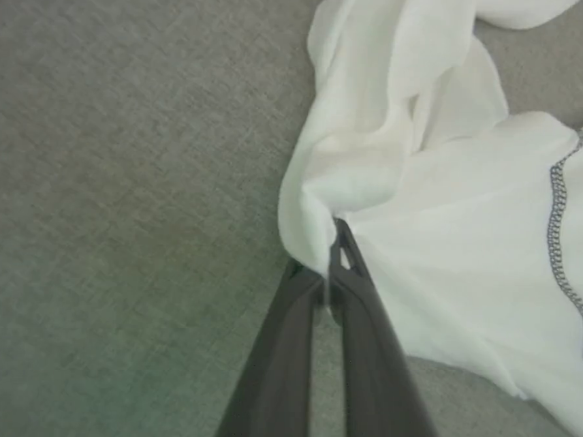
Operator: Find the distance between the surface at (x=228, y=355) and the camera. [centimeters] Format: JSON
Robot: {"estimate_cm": 10.7}
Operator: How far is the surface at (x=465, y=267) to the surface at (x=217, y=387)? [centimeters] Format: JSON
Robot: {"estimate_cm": 10.6}
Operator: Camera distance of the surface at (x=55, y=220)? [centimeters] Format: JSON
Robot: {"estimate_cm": 9.4}
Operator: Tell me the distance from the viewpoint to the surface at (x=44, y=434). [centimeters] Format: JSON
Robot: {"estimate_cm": 9.5}
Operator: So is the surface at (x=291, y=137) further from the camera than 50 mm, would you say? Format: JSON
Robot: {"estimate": true}
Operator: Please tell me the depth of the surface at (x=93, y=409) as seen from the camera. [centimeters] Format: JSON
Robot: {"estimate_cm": 9.9}
